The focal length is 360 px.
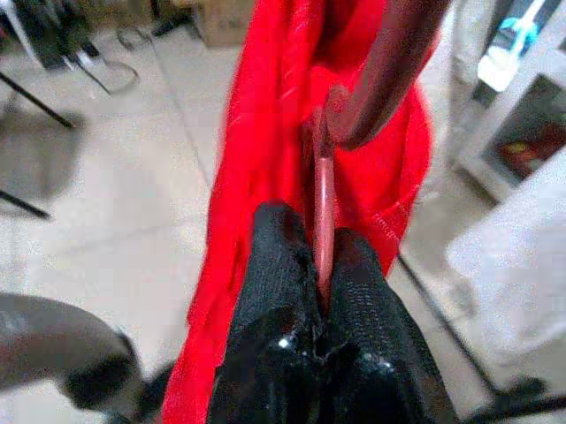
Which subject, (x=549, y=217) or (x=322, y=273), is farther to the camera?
(x=549, y=217)

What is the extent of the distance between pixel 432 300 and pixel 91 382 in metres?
0.794

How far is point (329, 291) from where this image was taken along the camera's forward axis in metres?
0.068

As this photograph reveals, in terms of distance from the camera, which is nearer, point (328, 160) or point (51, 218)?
point (328, 160)

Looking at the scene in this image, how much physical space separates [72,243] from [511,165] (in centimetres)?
127.5

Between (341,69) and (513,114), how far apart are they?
1.000 meters

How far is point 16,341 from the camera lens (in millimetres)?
337

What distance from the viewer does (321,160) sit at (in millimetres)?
87

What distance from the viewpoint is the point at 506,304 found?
1.899 ft

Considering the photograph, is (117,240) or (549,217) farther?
(117,240)

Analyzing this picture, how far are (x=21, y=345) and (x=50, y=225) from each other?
71.6 cm

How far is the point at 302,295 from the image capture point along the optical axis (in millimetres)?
61

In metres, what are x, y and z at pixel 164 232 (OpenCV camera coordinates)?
(-0.317, 0.056, 0.953)

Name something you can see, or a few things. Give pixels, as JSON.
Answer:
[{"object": "hanger", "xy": [323, 191]}]

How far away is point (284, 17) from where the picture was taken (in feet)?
0.441

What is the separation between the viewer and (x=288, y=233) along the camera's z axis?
76 mm

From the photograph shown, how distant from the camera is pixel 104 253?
0.906m

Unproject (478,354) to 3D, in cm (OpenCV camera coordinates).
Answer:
(48.1, 34.5, 84.6)
